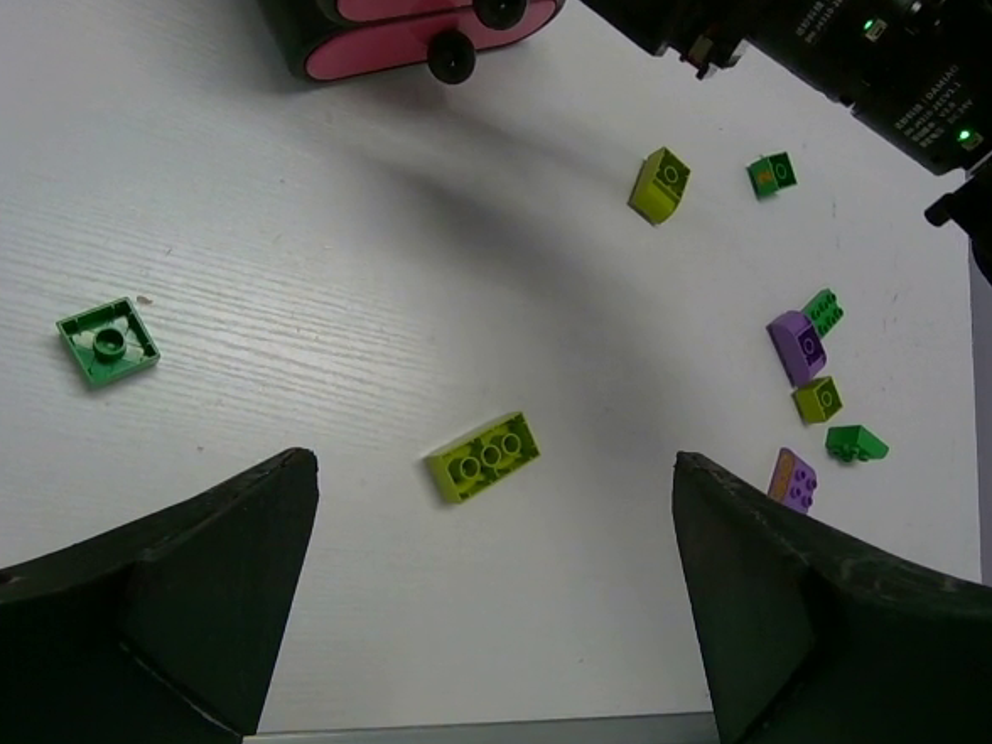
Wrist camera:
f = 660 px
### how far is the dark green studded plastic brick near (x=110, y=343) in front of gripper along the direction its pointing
Approximately 0.136 m.

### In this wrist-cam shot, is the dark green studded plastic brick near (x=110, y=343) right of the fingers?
Nope.

